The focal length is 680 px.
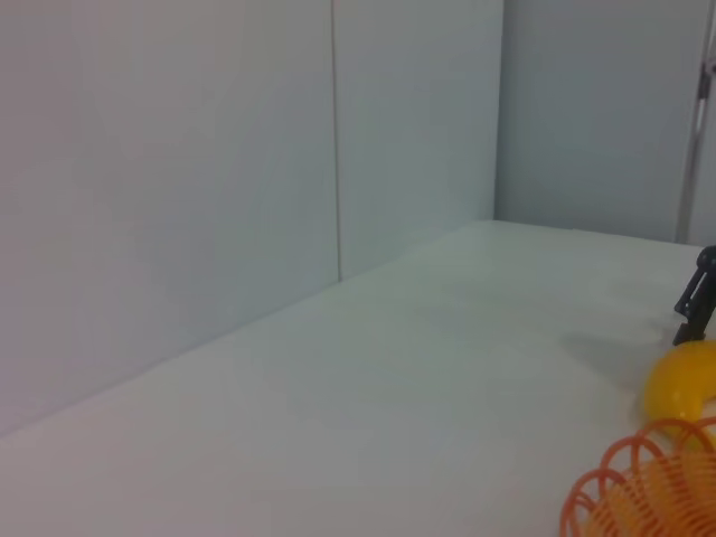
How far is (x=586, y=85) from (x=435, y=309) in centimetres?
41.2

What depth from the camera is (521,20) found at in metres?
0.885

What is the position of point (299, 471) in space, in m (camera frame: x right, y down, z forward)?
(-0.029, 0.115, 0.393)

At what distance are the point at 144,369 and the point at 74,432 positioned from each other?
0.089m

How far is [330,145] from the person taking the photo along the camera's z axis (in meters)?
0.650

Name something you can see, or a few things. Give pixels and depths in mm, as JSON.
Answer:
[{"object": "pale panelled wall", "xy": [225, 168], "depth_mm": 547}]

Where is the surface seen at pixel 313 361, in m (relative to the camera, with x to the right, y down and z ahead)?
(-0.029, 0.070, 0.531)

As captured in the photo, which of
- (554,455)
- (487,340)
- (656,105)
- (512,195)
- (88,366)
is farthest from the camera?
(512,195)

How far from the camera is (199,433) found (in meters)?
0.436

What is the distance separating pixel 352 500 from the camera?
0.367 meters

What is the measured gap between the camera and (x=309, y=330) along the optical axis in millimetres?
593

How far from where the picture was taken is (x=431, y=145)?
0.803 metres

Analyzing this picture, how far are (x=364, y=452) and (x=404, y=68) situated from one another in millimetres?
455

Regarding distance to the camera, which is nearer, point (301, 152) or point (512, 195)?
point (301, 152)

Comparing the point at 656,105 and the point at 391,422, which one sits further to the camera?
the point at 656,105

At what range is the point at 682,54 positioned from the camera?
788mm

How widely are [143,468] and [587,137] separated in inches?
27.45

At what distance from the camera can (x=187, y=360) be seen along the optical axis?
0.540 metres
